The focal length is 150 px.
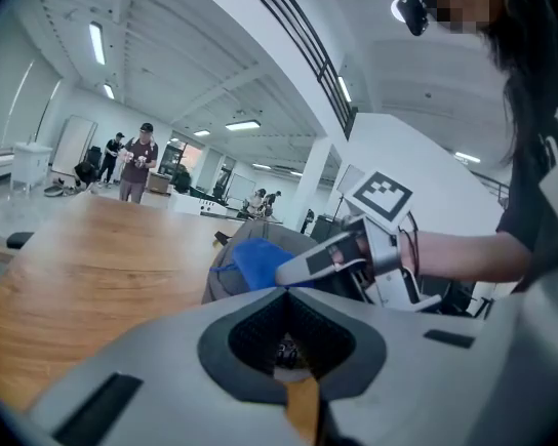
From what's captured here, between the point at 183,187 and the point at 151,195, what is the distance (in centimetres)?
128.6

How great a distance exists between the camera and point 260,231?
1.273 feet

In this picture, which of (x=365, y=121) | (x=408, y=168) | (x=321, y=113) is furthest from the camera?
(x=365, y=121)

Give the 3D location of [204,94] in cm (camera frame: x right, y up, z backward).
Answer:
(-157.8, 261.3, -241.8)

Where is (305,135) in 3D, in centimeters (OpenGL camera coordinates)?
(58.6, 197.7, -315.0)

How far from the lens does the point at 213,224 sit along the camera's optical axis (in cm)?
79.3

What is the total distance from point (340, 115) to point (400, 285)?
3.834 metres

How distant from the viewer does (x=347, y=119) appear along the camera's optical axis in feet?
10.291

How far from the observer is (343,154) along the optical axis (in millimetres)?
3128

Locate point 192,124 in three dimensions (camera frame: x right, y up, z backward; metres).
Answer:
(-2.833, 3.111, -4.051)

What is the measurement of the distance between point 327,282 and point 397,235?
101 mm

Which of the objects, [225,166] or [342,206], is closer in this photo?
[342,206]

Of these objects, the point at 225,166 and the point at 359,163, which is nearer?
the point at 359,163

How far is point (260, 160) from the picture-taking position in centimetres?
500.3

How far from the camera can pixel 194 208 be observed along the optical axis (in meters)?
3.704

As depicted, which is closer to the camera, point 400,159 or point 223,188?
point 400,159

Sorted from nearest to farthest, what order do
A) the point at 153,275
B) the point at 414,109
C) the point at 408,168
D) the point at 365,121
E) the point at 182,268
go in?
the point at 153,275, the point at 182,268, the point at 408,168, the point at 365,121, the point at 414,109

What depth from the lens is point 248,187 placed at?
16.698 ft

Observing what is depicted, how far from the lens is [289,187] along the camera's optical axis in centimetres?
483.1

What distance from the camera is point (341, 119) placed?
114.11 inches

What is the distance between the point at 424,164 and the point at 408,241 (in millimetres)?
3622

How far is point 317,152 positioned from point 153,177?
18.264 ft

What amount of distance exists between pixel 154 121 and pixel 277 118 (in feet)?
14.598
